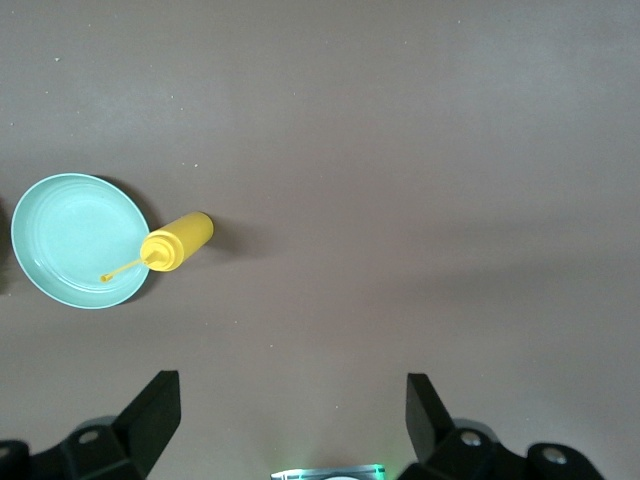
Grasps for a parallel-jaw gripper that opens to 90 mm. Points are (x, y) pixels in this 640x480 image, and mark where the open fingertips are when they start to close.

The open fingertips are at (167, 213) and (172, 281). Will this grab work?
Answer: Yes

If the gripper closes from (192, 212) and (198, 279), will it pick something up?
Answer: No

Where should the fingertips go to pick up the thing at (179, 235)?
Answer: [[148, 222], [185, 272]]

